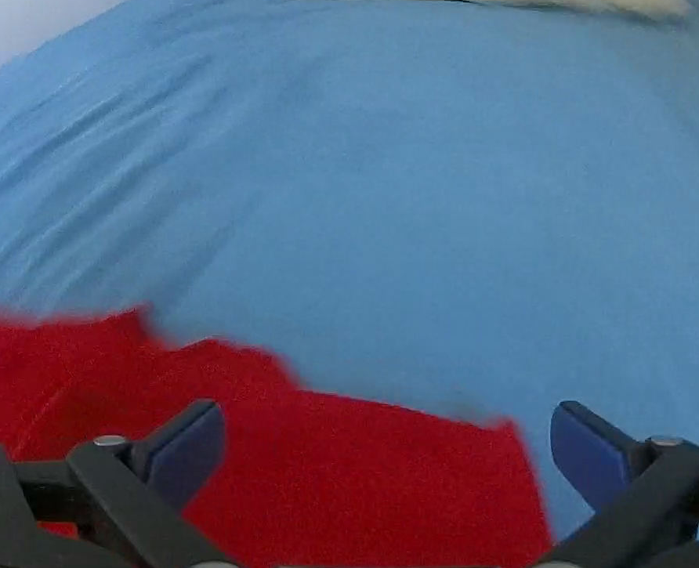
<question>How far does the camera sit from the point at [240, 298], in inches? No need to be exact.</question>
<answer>About 13 inches.</answer>
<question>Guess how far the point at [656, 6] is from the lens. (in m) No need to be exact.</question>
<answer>About 0.72 meters.</answer>
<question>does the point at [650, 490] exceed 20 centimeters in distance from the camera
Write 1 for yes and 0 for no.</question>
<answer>0</answer>
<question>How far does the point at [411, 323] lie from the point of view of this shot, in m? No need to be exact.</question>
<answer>About 0.31 meters.</answer>
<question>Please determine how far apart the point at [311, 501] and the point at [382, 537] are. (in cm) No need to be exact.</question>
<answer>About 3 centimeters.</answer>
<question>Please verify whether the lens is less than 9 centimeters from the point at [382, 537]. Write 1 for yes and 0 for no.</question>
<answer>0</answer>
